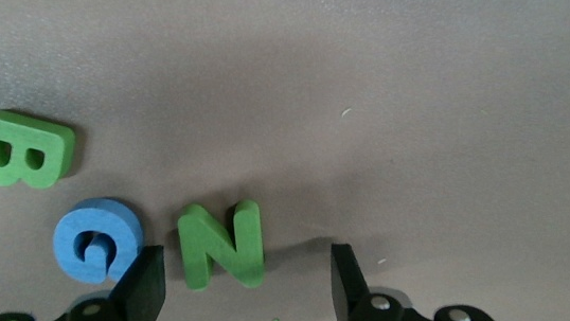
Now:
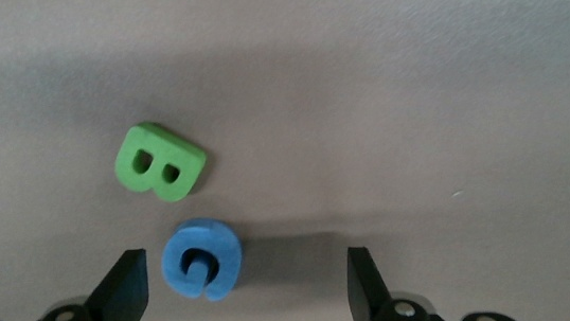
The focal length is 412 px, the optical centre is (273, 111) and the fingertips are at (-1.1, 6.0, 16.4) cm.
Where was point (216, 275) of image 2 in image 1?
[116, 254]
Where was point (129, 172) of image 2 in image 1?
out of view
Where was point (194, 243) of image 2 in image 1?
[82, 225]
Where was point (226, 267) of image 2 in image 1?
[122, 244]
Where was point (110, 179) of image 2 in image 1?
out of view
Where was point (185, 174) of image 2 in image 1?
[51, 156]
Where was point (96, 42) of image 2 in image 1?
out of view
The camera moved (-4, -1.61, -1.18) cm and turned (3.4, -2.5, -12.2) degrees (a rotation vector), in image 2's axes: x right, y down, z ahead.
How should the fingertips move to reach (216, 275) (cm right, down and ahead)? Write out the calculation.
Match in image 1: (116, 254)
Lens distortion: small
Without the rotation = (116, 254) rotated by (-3.4, 2.5, 12.2) degrees = (104, 244)
Shift in x = 104 - 216 = -112 px
Pixels from centre = 104 - 273 = -169 px
Depth = (focal length * move right - pixels from centre * move ahead) / shift = (412 * (-4) - (-169) * (-1.18)) / (-112) = (-1648 - 199.42) / (-112) = -1847.42 / (-112) = 16.5 cm
Right of the camera = (x - centre x) * depth / focal length = (216 - 273) * 16.5 / 412 = -2.3 cm
Down from the camera = (y - centre y) * depth / focal length = (275 - 111) * 16.5 / 412 = 6.6 cm
Offset = (right, down, depth) - fingertips = (-2.3, 6.6, 16.5) - (-1.1, 6.0, 16.4) = (-1.2, 0.6, 0.1) cm
Between the fingers? yes
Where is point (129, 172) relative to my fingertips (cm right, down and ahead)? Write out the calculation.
Match in image 1: out of view, so can't triangulate
Estimated depth ≈ 15.8 cm
Right of the camera = (x - centre x) * depth / focal length = (129 - 273) * 15.8 / 412 = -5.5 cm
Down from the camera = (y - centre y) * depth / focal length = (172 - 111) * 15.8 / 412 = 2.3 cm
Offset = (right, down, depth) - fingertips = (-5.5, 2.3, 15.8) - (-1.1, 6.0, 16.4) = (-4.4, -3.7, -0.6) cm
Between the fingers? no
